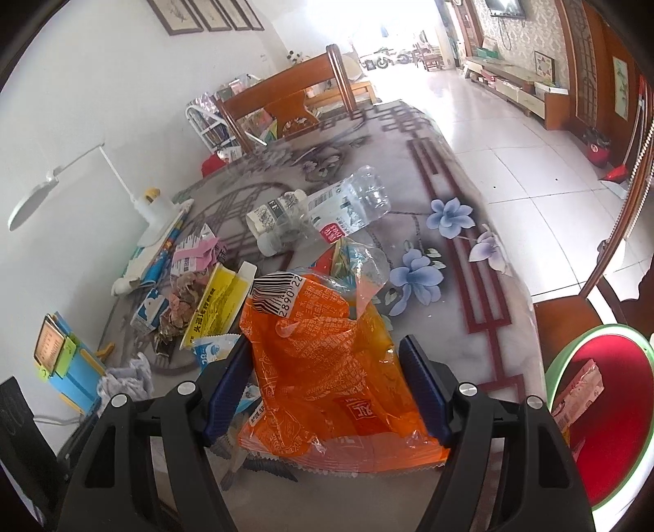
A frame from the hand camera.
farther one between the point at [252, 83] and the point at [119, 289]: point at [252, 83]
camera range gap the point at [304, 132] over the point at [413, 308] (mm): 390
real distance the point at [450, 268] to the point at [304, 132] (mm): 570
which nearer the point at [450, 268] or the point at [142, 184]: point at [450, 268]
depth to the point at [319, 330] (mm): 92
